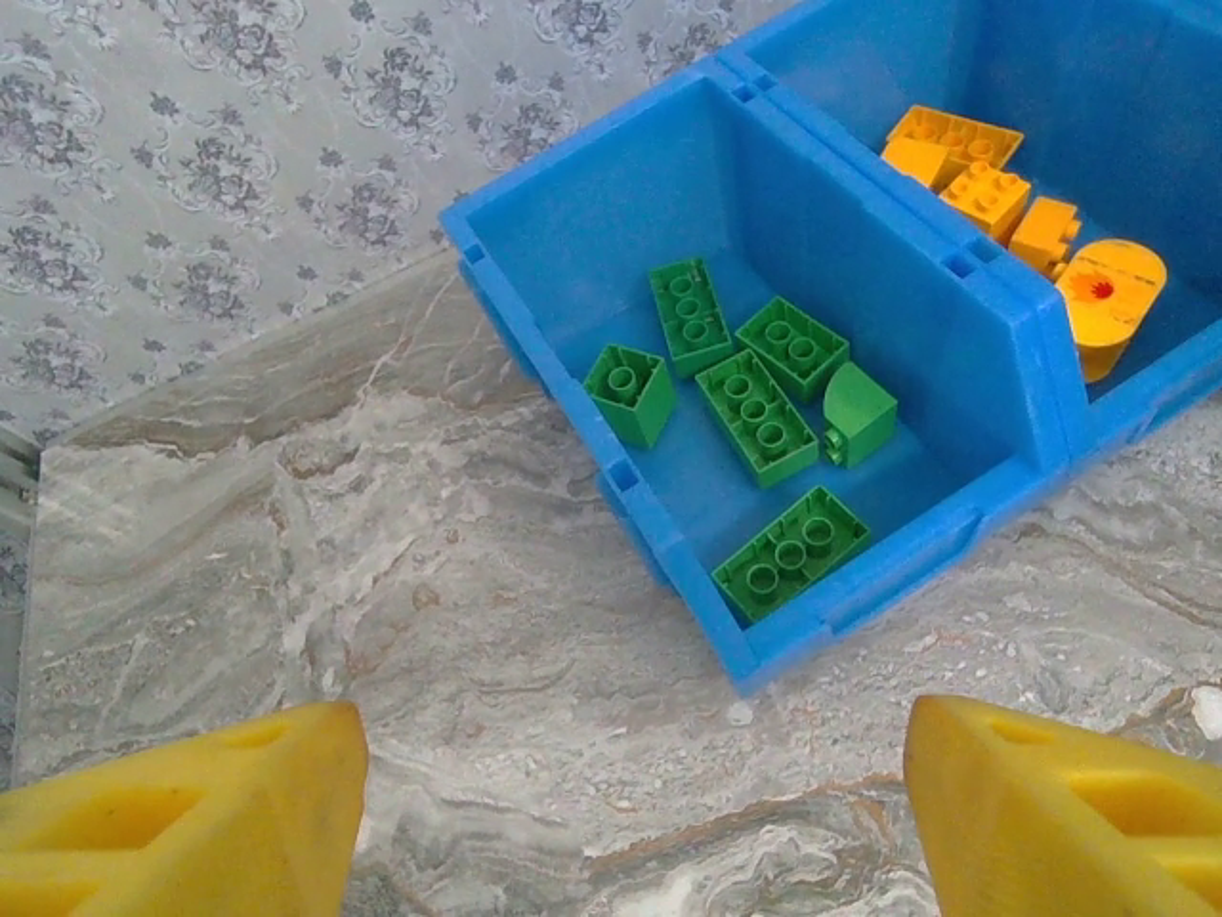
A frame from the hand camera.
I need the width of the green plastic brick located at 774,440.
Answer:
About 3.3 cm, judging by the image.
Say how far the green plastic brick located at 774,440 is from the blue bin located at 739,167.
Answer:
It's about 13.8 cm.
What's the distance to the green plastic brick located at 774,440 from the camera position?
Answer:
It's about 35.9 cm away.
